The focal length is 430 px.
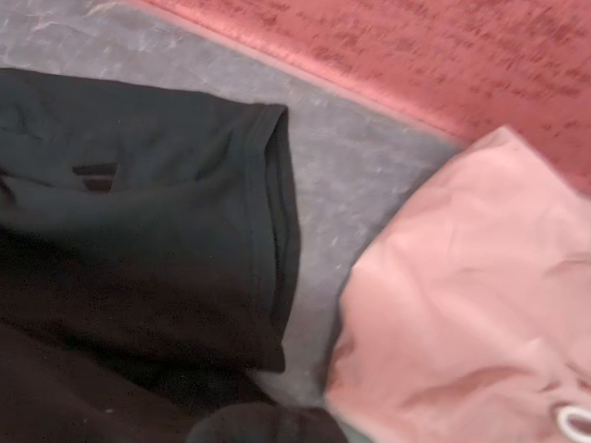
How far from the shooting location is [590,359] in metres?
0.419

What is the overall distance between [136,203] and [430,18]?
1.103 ft

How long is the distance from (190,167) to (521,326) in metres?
0.297

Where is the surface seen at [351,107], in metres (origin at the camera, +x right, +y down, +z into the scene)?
(0.054, -0.117, 0.537)

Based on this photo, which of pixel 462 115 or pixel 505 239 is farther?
pixel 462 115

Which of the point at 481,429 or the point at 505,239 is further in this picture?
the point at 505,239

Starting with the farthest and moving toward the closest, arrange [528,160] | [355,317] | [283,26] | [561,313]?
[283,26] → [528,160] → [561,313] → [355,317]

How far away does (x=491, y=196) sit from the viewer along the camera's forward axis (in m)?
0.449

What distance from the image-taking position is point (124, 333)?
30.0 centimetres

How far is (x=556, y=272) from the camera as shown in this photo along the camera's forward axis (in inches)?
17.91

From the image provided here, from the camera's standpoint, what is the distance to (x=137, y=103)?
1.351 ft

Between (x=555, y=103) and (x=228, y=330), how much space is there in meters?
0.399

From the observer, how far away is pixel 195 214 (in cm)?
37.5

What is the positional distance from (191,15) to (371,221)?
1.050ft

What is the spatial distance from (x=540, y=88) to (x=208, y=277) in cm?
37.8

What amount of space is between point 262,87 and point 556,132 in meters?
0.306

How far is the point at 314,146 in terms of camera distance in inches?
19.38

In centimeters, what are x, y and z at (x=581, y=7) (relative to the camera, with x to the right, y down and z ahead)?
(22.5, -16.3, 46.6)

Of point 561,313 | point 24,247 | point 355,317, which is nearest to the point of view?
point 24,247

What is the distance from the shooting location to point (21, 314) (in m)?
0.273

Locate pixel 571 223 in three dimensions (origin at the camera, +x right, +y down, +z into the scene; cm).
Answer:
(22.6, 0.6, 45.8)

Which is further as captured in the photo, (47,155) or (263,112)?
(263,112)

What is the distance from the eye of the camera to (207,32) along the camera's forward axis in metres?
0.532
